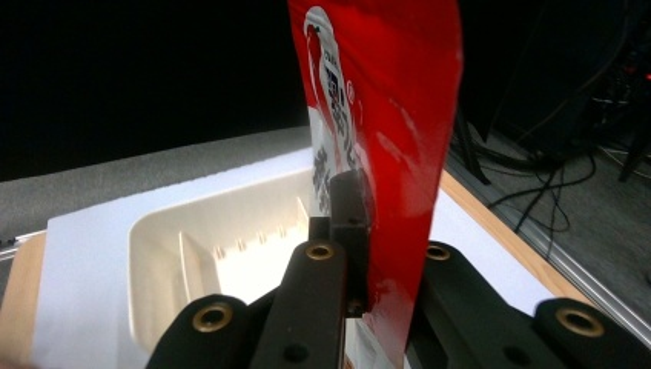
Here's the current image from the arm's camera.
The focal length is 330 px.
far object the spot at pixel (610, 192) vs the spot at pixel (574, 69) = the spot at pixel (610, 192)
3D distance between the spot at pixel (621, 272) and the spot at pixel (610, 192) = 1.4 ft
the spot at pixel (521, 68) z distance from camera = 4.3 ft
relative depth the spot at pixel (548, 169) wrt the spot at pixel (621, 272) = 1.2 ft
